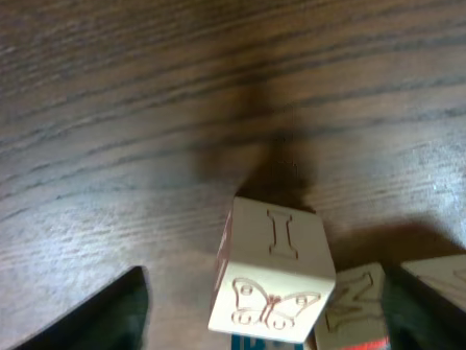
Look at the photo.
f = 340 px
Figure out the three-component gripper-frame offset to the butterfly block at (274, 265). Give it in cm. Format: JSON Positive means left and up and forward. Answer: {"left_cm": -0.3, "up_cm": 0.7, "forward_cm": -0.1}
